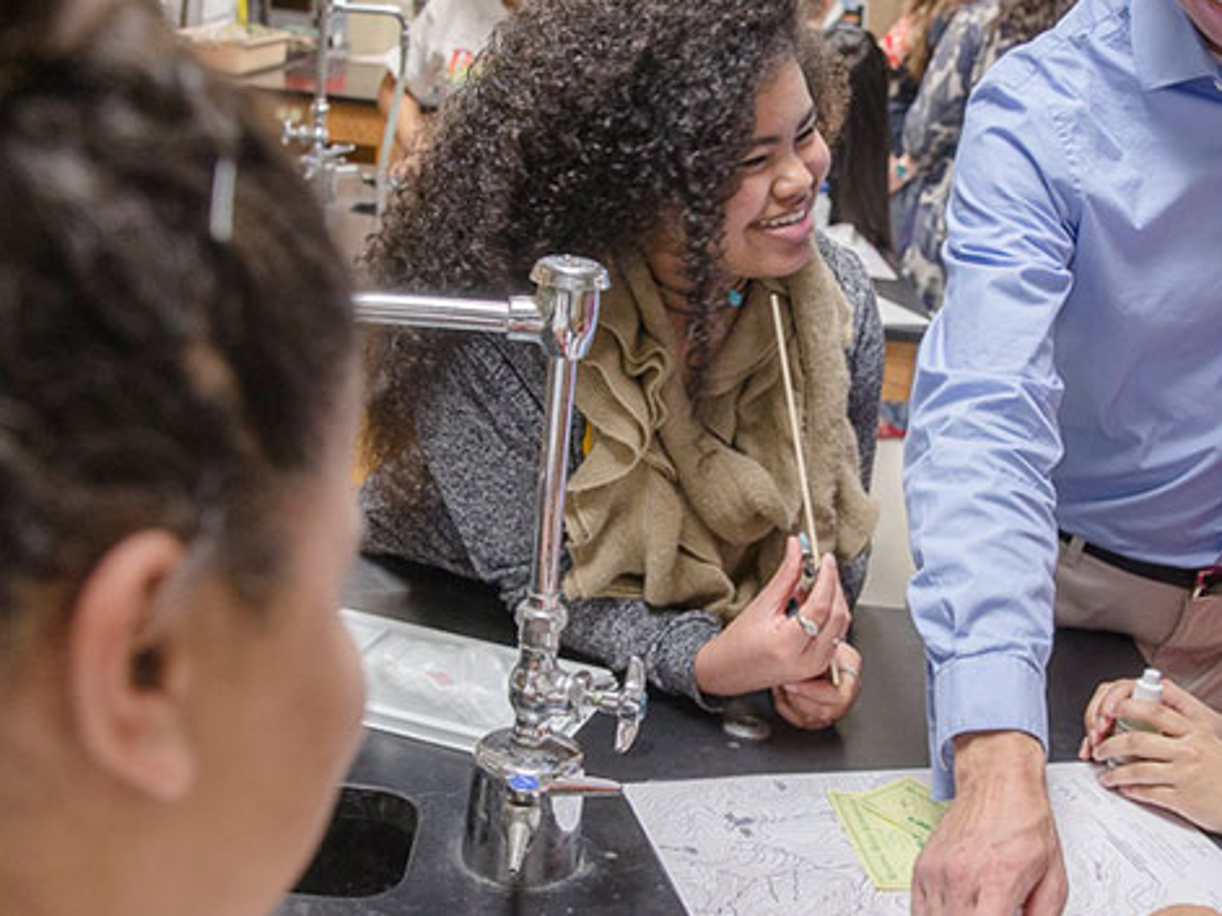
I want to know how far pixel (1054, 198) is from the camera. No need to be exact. 153 cm.
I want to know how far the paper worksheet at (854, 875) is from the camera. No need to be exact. 114 cm.
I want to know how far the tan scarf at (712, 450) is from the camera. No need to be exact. 147 cm.
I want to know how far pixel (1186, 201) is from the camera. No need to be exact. 154 cm.
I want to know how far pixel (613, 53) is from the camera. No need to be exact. 145 cm.
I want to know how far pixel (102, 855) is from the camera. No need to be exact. 58 cm.
